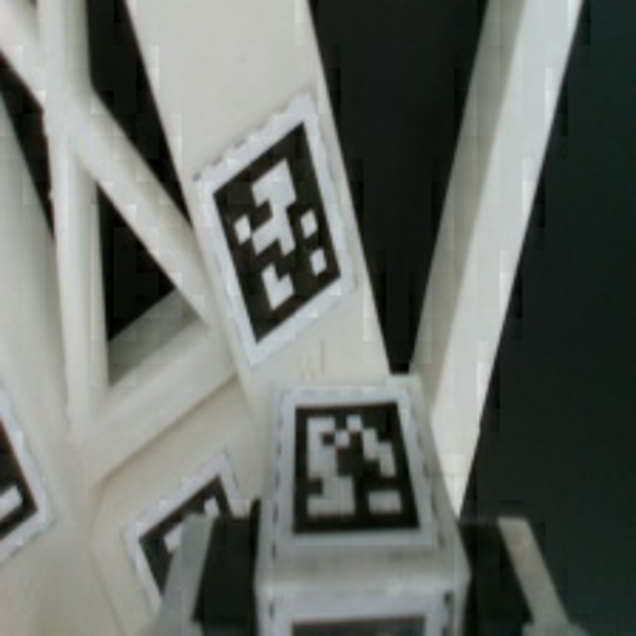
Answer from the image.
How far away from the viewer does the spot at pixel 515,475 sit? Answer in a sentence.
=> That's 21.6 centimetres.
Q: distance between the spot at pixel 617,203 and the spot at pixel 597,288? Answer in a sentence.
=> That's roughly 2.2 centimetres.
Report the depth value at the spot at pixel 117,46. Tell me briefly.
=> Somewhere near 15.8 centimetres.
